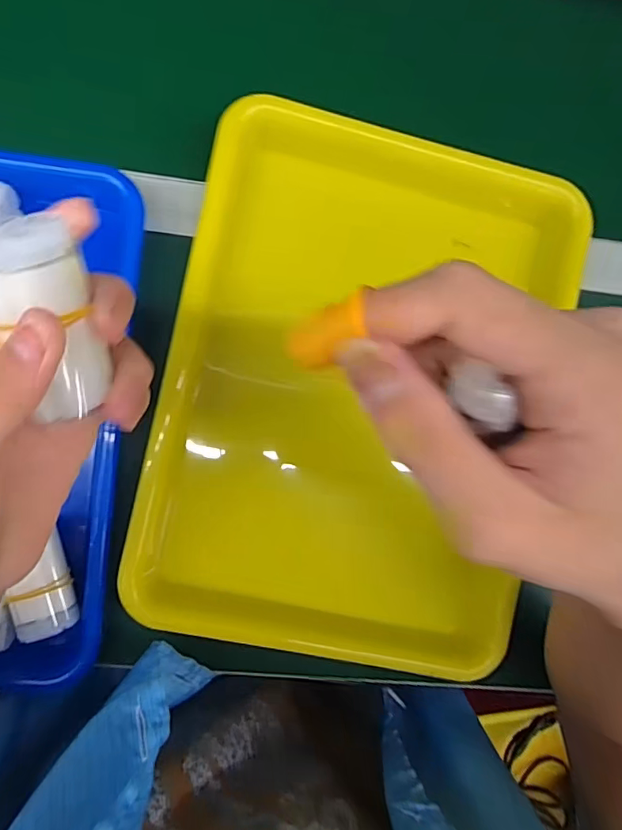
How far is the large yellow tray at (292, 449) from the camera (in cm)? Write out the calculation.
Edge pixels: (417, 138), (302, 654)
Physical size ≈ 35.9 cm
Apparent size = √((417 - 302)² + (654 - 138)²) = 529 px
Focal length ≈ 510 px
Distance = focal length · physical size / apparent size = 510 · 35.9 / 529 = 34.6 cm
